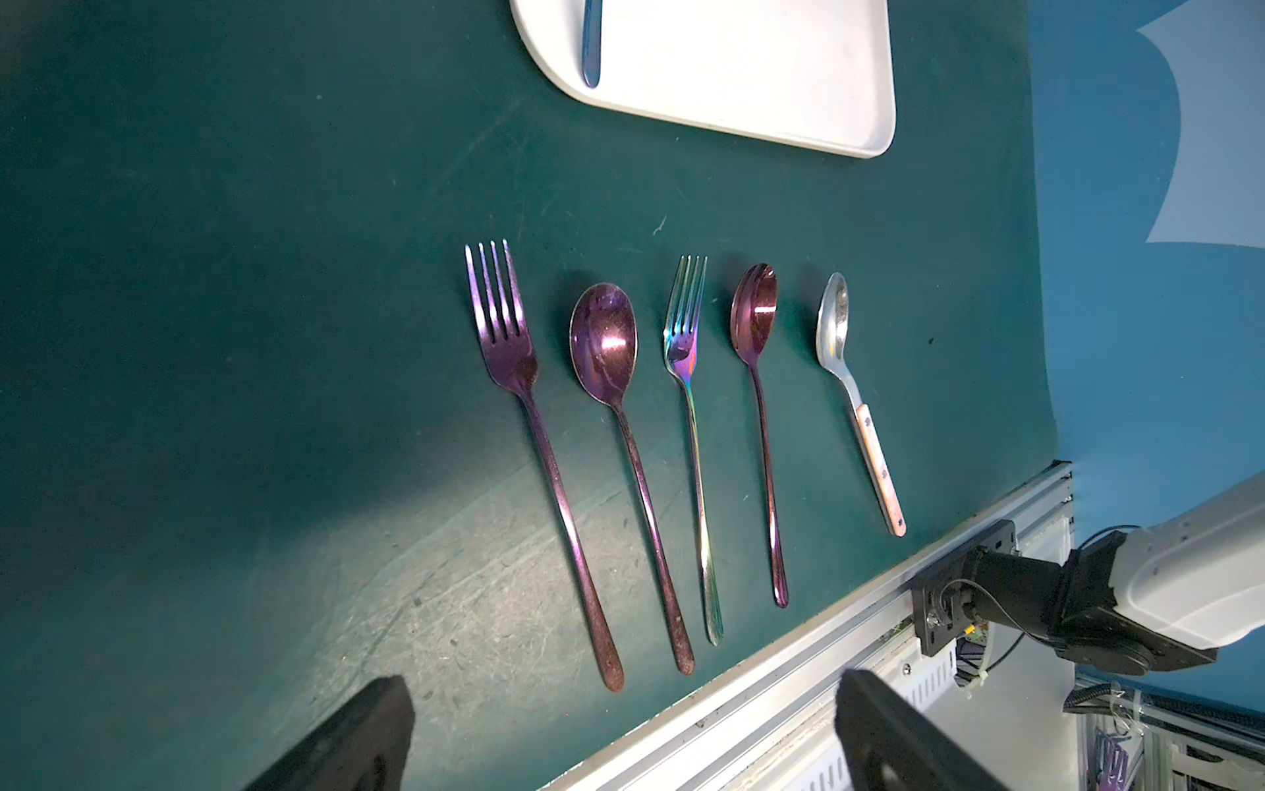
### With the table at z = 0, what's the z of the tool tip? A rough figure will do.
0.12m.

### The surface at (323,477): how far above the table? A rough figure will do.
0.00m.

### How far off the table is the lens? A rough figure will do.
0.20m.

